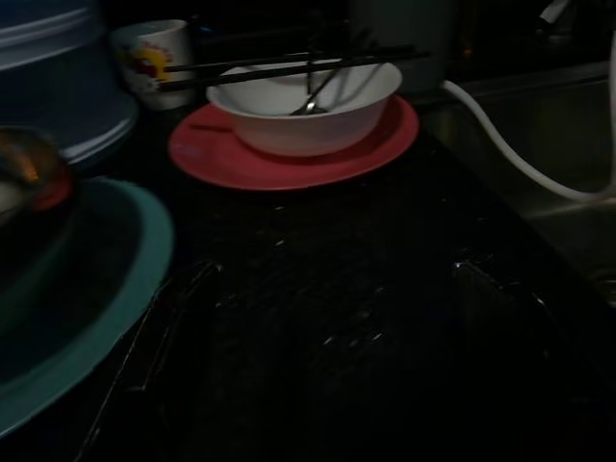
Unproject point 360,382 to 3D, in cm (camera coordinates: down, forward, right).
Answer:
(7.1, 17.5, 2.1)

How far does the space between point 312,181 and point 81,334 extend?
0.172 metres

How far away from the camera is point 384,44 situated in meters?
0.402

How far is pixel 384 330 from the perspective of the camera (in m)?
0.196

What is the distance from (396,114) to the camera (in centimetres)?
35.9

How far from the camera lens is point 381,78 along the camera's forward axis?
13.50 inches

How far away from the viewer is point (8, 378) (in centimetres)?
18.0

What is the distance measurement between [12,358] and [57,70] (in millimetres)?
252

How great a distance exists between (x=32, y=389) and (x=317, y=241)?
0.539ft

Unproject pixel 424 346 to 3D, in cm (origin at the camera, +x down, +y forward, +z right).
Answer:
(5.9, 18.7, 5.3)

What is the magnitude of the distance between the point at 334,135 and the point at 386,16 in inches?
6.86

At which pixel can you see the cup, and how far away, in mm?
[151,55], 417 mm

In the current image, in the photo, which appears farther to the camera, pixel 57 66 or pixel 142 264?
pixel 57 66

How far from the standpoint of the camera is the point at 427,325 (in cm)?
19.6

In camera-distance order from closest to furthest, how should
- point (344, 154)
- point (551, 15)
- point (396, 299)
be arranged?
point (396, 299) → point (344, 154) → point (551, 15)

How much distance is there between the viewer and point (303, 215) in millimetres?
276

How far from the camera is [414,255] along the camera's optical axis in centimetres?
23.7

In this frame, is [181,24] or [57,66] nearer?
[57,66]
